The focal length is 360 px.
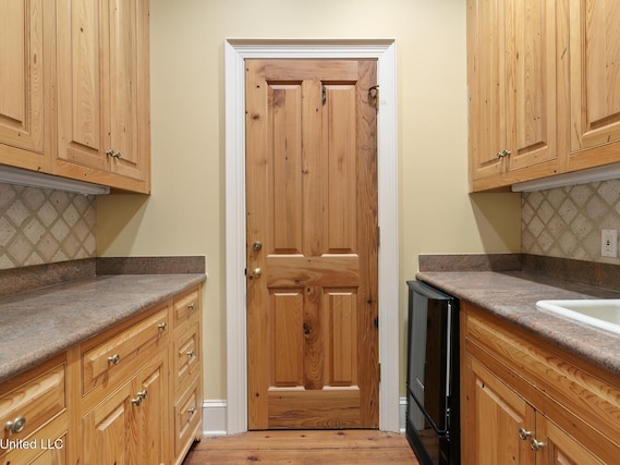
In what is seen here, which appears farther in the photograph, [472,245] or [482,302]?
[472,245]

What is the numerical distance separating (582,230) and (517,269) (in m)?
0.49

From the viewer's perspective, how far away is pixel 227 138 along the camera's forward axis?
6.57 ft

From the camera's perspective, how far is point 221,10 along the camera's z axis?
202 centimetres

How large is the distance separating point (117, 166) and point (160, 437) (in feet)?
3.89

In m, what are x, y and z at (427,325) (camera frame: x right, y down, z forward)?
(0.55, 0.43, 1.65)

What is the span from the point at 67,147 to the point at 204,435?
63.8 inches

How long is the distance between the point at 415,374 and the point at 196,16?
2.29 m

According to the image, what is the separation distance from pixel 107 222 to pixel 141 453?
1.26 meters

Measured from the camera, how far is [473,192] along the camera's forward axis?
202 cm

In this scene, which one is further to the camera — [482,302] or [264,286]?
[264,286]

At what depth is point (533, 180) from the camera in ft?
5.00

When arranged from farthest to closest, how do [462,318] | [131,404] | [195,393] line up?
[195,393]
[462,318]
[131,404]

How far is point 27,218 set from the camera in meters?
1.52

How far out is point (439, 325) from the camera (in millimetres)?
1539

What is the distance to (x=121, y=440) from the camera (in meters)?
1.13

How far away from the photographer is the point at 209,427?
201cm

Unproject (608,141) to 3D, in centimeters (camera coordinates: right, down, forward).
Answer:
(90, -28, 105)

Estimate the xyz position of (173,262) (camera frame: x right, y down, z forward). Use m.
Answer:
(-0.77, 0.17, 2.04)

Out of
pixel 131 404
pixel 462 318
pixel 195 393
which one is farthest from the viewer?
pixel 195 393

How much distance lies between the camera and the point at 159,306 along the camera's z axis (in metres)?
1.45

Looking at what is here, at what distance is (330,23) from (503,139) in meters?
1.15
